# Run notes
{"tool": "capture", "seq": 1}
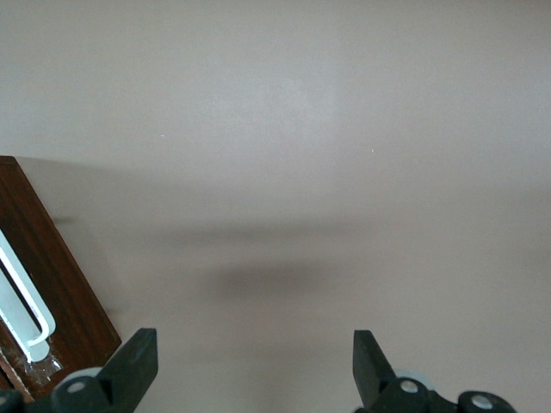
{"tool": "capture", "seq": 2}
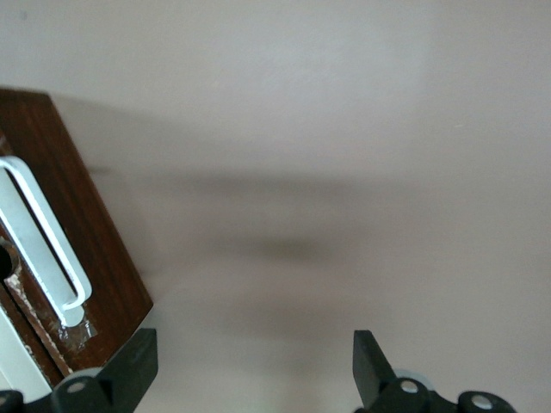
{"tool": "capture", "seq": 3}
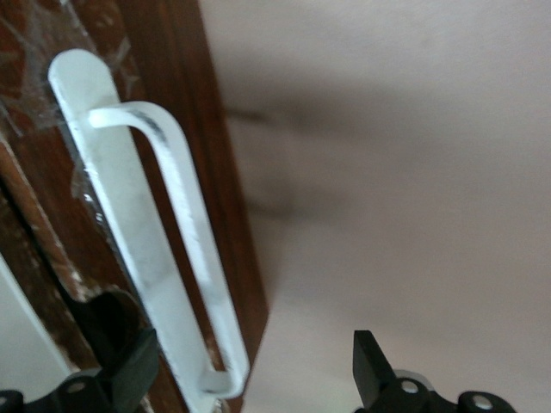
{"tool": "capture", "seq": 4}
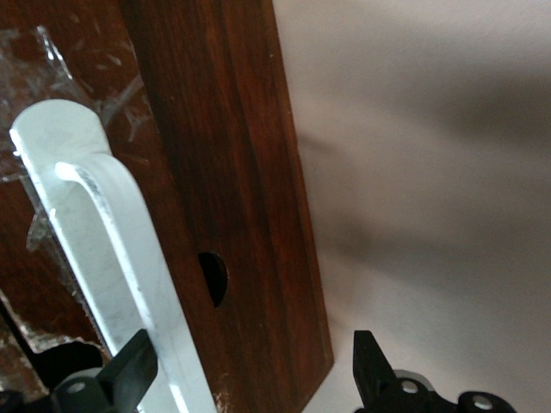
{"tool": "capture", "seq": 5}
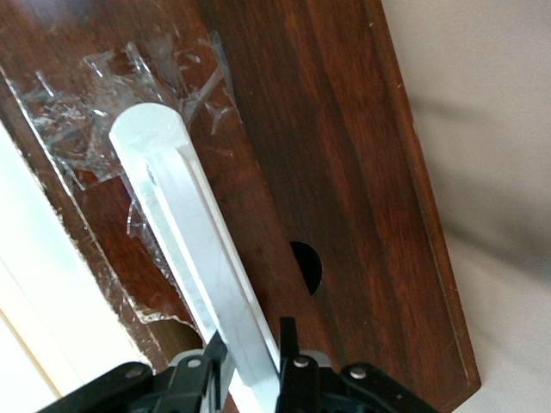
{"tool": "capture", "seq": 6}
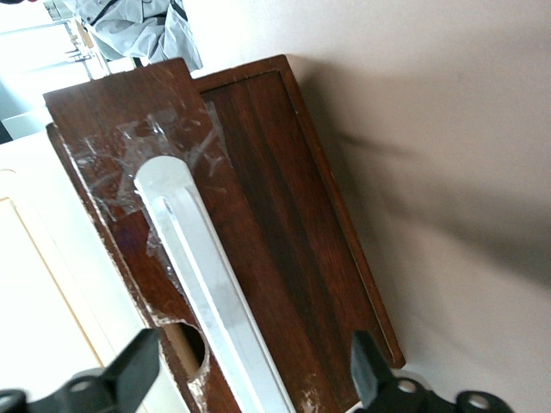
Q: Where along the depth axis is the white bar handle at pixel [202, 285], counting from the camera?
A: From the viewpoint of this photo, the white bar handle at pixel [202, 285] is 21.0 centimetres away.
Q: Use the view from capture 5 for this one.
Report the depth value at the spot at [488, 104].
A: The distance between the lens and the spot at [488, 104] is 16.9 centimetres.
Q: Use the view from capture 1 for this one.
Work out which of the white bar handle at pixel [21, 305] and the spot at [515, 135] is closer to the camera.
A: Comparing the white bar handle at pixel [21, 305] and the spot at [515, 135], the smaller distance from the camera belongs to the white bar handle at pixel [21, 305].
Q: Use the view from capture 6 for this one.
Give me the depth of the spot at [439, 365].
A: The distance from the camera to the spot at [439, 365] is 31.2 centimetres.
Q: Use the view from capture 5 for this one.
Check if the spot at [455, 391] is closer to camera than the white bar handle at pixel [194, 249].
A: no
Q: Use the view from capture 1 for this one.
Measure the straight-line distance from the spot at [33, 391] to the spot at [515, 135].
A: The estimated distance from the spot at [515, 135] to the spot at [33, 391] is 76.8 centimetres.
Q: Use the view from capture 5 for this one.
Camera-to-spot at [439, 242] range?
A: In camera coordinates, the spot at [439, 242] has a depth of 24.1 centimetres.
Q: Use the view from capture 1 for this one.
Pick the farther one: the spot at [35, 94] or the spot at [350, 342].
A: Looking at the spot at [35, 94] and the spot at [350, 342], the one further back is the spot at [350, 342].
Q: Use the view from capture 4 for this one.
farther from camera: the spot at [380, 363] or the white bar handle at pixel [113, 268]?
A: Seen from the camera, of the spot at [380, 363] and the white bar handle at pixel [113, 268] the further one is the white bar handle at pixel [113, 268].
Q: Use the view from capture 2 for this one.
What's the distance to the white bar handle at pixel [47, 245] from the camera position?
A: The camera is separated from the white bar handle at pixel [47, 245] by 35.9 centimetres.
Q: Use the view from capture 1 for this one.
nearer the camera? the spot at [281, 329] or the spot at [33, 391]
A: Of the spot at [281, 329] and the spot at [33, 391], the shallower in depth is the spot at [33, 391].
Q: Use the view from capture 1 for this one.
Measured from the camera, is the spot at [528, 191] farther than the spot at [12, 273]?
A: yes
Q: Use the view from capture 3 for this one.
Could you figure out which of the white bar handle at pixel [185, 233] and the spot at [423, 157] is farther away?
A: Of the white bar handle at pixel [185, 233] and the spot at [423, 157], the camera is farther from the spot at [423, 157].
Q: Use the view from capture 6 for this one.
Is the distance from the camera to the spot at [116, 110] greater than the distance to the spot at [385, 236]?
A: no
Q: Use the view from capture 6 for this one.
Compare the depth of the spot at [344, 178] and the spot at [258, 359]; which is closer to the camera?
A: Checking the spot at [344, 178] against the spot at [258, 359], the one with less depth is the spot at [258, 359].
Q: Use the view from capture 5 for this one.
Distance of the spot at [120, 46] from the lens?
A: From where the picture was taken, the spot at [120, 46] is about 13.2 centimetres away.
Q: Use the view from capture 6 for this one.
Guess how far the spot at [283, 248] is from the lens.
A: From the lens, the spot at [283, 248] is about 31.4 centimetres away.
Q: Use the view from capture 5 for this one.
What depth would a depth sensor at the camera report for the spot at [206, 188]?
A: The depth of the spot at [206, 188] is 12.3 centimetres.
